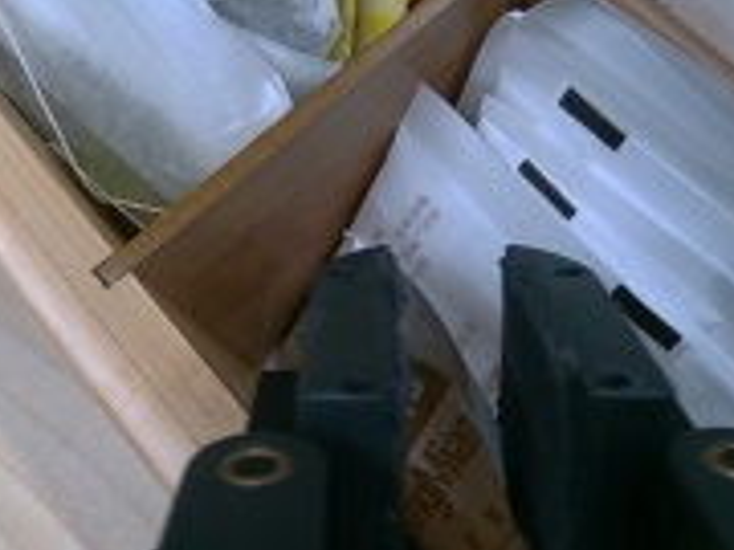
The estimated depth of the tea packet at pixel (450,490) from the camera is 11 cm.
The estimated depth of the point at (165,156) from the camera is 13 cm.
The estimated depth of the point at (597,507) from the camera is 7 cm.
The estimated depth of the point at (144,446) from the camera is 10 cm.
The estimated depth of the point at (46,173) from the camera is 11 cm.
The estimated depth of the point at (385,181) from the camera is 13 cm.
